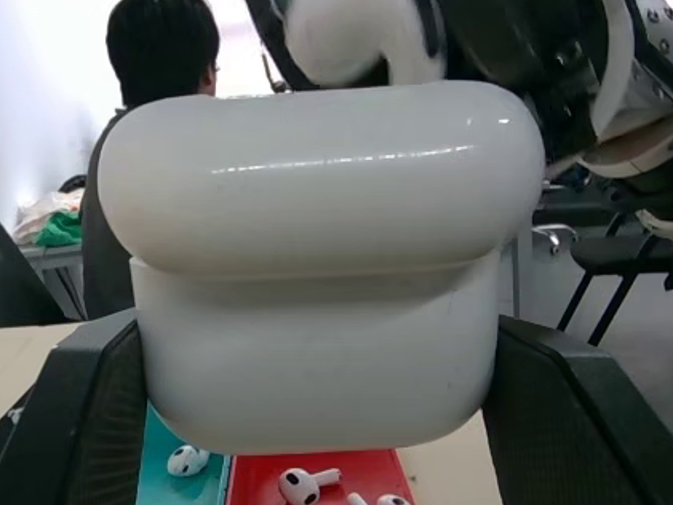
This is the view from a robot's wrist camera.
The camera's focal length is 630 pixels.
The white case at (320, 266) sits 7.9cm from the camera.
The camera is separated from point (379, 106) by 8.1cm.
The real-world distance between the white case at (320, 266) and point (507, 226) is approximately 2.3cm.
The Euclidean distance from point (379, 106) to point (243, 286) measures 2.9cm.
Point (373, 141) and point (342, 253) are 1.4cm apart.
